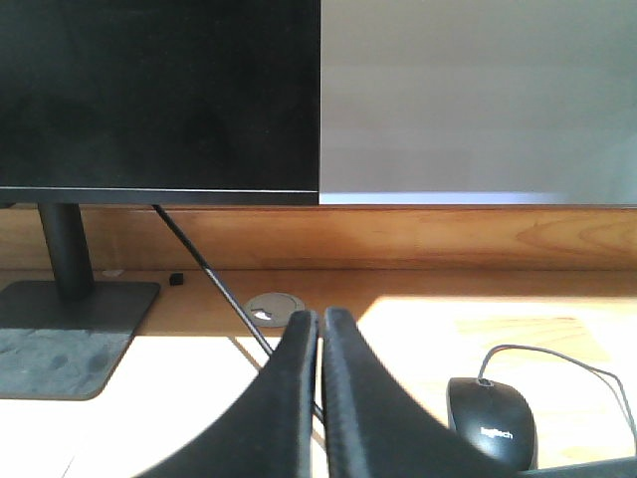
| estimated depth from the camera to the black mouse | 341 millimeters |
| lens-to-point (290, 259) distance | 596 millimeters |
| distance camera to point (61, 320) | 496 millimeters |
